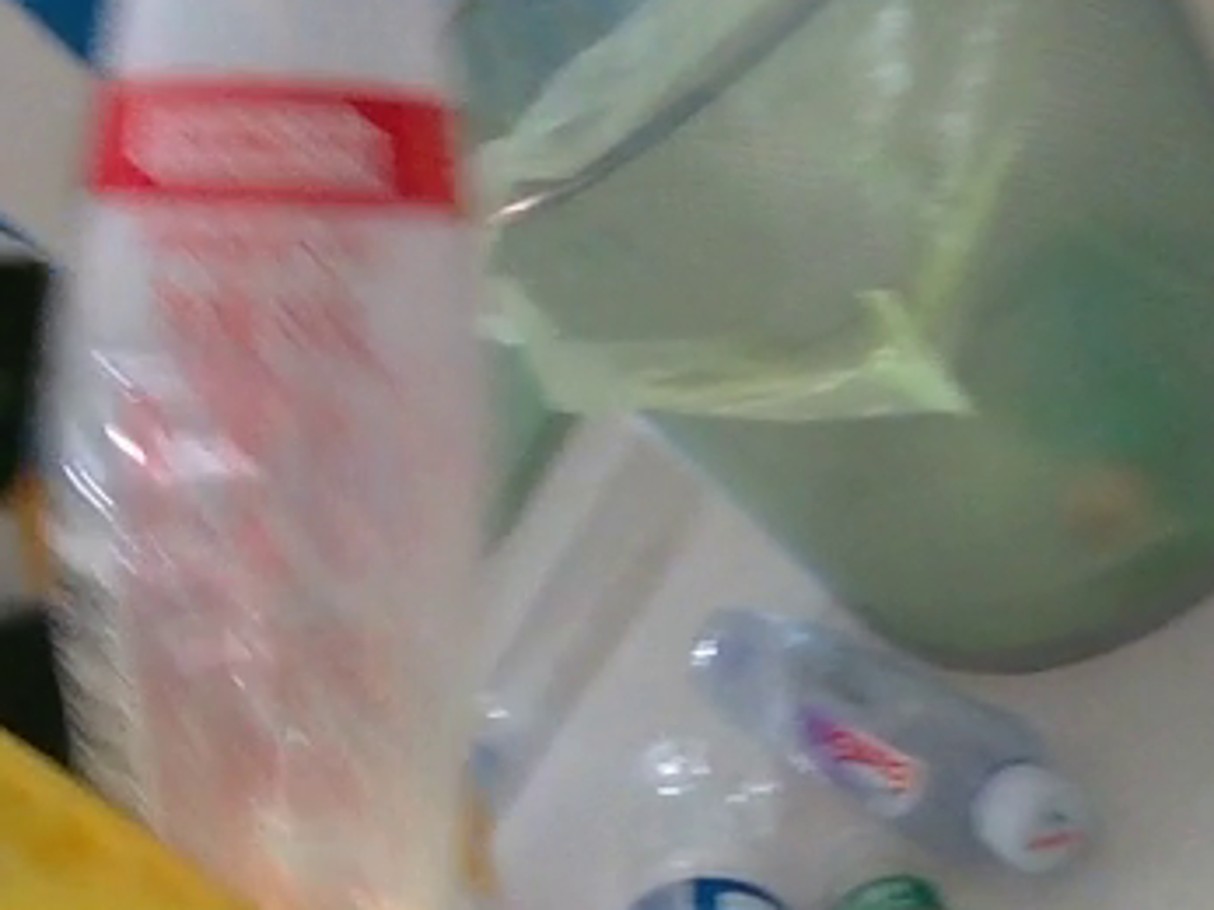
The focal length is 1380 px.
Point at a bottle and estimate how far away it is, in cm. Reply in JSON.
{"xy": [271, 530], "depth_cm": 15.9}
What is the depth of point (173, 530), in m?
0.160
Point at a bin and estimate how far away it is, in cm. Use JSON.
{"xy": [953, 250], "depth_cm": 36.7}
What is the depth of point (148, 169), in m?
0.154
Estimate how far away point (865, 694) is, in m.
0.503
